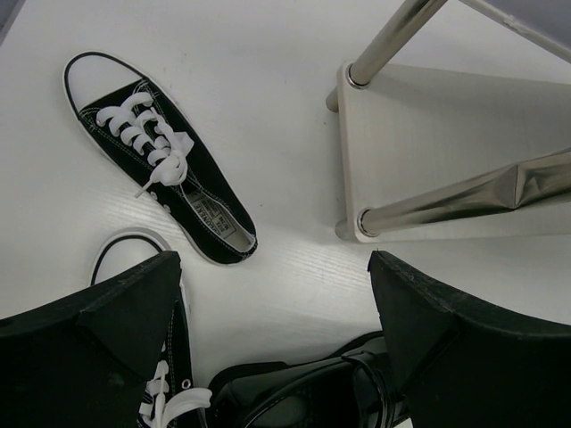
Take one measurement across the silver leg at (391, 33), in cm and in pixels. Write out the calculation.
Real span ≈ 2.4 cm
Edges: (383, 26), (403, 45)
Span in pixels = √((403 - 383)² + (45 - 26)²) = 28 px
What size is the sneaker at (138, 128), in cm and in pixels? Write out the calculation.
Real span ≈ 27.0 cm
Edges: (81, 54), (241, 260)
Span in pixels = √((241 - 81)² + (260 - 54)²) = 261 px
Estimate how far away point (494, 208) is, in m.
0.20
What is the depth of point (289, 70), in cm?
42.3
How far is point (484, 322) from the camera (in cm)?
7.0
